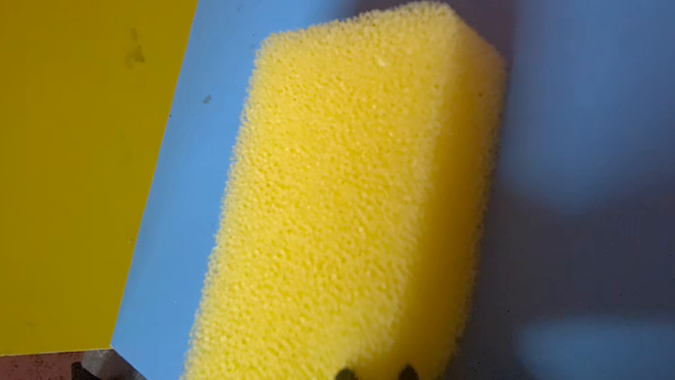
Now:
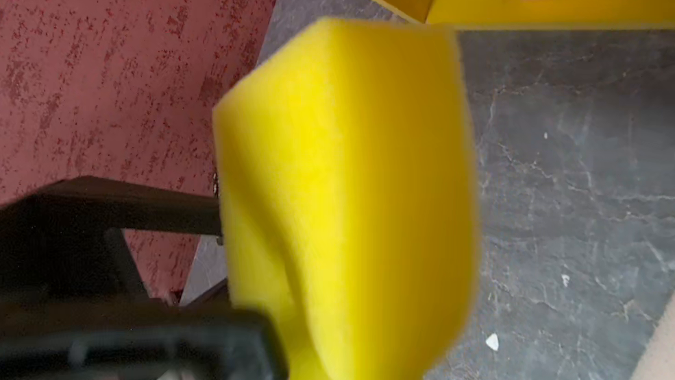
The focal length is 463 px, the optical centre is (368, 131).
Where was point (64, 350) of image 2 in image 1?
moved
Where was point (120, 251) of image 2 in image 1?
moved
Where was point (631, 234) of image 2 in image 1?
out of view
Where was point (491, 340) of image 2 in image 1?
out of view
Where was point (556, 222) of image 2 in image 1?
out of view
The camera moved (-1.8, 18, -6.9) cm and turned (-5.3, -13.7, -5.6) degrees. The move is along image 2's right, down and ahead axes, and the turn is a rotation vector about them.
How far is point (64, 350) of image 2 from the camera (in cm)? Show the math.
Match in image 1: it moved, so can't triangulate
Depth ~ 7.6 cm
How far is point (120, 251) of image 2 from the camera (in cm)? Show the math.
Match in image 1: it moved, so can't triangulate
Depth ~ 14.2 cm
